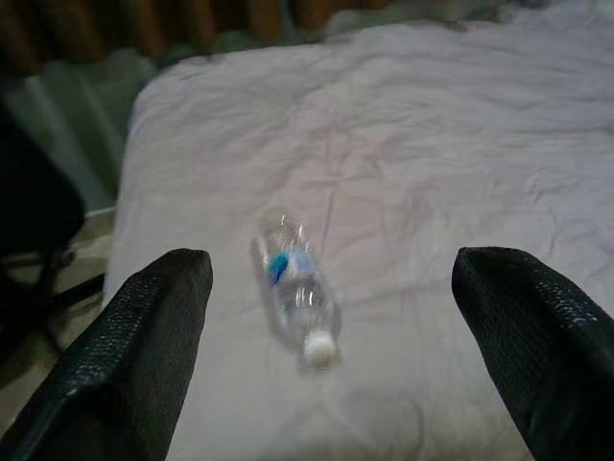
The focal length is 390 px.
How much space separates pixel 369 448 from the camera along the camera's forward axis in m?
0.331

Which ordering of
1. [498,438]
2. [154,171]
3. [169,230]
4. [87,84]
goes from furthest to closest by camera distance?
[87,84] → [154,171] → [169,230] → [498,438]

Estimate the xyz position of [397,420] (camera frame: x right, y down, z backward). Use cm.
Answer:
(7.5, 16.5, -33.7)

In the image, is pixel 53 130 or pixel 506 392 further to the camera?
pixel 53 130

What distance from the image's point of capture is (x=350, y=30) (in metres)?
1.074

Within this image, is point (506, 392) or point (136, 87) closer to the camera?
point (506, 392)

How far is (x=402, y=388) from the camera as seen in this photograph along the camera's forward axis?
1.137 ft

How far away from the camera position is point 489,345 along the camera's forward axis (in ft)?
0.284

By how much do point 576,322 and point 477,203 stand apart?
48.8 centimetres

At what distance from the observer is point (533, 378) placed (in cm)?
7.0

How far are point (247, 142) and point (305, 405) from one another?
1.549ft

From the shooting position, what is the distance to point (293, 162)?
2.036 feet

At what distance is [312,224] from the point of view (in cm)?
50.4

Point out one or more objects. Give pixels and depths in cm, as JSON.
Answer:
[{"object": "bottle", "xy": [295, 287], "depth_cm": 39.1}]

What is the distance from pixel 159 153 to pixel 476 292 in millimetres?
692

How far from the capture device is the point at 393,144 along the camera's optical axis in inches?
25.39

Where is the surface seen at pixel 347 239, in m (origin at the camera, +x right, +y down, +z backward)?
(0.045, 0.011, -0.478)

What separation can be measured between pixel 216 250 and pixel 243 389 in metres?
0.188
